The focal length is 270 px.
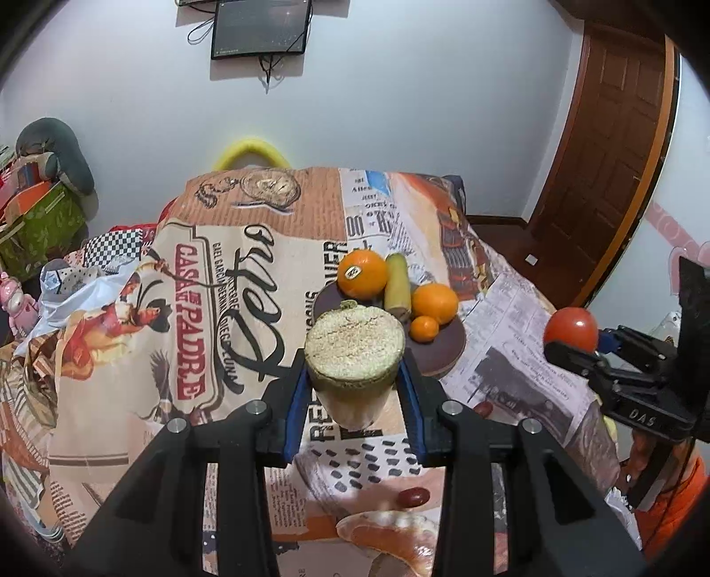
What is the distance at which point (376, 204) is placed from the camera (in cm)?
54.4

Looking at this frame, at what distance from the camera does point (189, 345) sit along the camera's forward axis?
269 mm

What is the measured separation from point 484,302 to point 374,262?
0.193 metres

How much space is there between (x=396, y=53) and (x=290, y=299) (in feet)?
4.257

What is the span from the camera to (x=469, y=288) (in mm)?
421

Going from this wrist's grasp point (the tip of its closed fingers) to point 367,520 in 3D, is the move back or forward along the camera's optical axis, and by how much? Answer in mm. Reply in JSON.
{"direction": "forward", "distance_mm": 28}

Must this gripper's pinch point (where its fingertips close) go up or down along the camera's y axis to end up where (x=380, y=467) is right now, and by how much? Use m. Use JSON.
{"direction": "down", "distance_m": 0.132}

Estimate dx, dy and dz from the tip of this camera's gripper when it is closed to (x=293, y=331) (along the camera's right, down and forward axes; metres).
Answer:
(-0.074, 0.019, 0.187)

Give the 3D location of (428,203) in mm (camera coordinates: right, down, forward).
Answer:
(159, -180, 563)

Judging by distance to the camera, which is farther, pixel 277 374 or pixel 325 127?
pixel 325 127

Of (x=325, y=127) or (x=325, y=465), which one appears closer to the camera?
(x=325, y=465)

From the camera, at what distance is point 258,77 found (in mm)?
872

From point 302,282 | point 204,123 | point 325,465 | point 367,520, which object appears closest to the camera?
point 367,520

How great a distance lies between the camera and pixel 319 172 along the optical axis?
61.4cm

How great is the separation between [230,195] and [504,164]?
185.1cm

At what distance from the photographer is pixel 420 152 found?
1376 mm

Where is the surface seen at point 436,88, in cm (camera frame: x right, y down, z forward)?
(42.7, -104.1, 111.4)

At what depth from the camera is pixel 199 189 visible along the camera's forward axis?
0.444 m

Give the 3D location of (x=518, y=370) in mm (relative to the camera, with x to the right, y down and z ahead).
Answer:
(222, 116, 313)

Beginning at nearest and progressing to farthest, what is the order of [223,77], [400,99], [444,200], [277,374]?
[277,374], [444,200], [223,77], [400,99]

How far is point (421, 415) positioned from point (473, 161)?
1.817 metres

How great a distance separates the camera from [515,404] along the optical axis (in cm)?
27.5

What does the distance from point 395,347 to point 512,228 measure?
2.369 metres

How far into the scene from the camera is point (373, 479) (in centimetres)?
20.1

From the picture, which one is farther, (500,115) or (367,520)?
(500,115)

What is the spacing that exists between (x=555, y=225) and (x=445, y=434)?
2.289 metres

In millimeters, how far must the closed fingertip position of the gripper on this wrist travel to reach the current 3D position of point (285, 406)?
56
